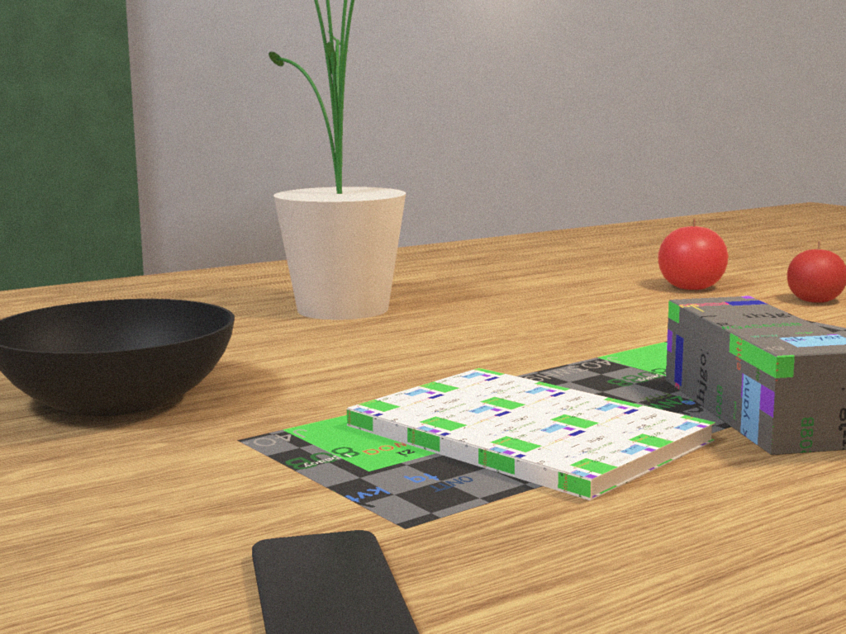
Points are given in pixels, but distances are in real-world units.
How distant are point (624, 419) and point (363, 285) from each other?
0.456 meters

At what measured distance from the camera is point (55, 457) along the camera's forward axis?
794mm

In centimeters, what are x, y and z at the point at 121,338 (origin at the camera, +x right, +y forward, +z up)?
(-26.8, 100.2, -1.9)

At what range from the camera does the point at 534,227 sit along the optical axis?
147.26 inches

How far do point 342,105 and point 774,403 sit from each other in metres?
0.618

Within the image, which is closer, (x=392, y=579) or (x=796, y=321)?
(x=392, y=579)

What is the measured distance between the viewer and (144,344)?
1.001m

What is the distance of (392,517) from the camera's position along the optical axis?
683mm

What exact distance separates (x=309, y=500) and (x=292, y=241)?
53.8cm

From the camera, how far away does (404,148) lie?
3674 mm

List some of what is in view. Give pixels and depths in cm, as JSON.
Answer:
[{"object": "book", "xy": [534, 430], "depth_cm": 79.7}, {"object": "box", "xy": [760, 371], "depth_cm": 79.2}]

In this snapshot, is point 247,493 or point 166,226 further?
point 166,226

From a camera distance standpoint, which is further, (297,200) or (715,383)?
(297,200)

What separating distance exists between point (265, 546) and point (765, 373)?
0.374 m

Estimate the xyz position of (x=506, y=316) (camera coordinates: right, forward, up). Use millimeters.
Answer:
(91, 1223, 0)

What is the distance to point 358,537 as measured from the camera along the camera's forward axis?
635 millimetres

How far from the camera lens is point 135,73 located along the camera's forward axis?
360.3 centimetres

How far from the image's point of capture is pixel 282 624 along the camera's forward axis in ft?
1.760
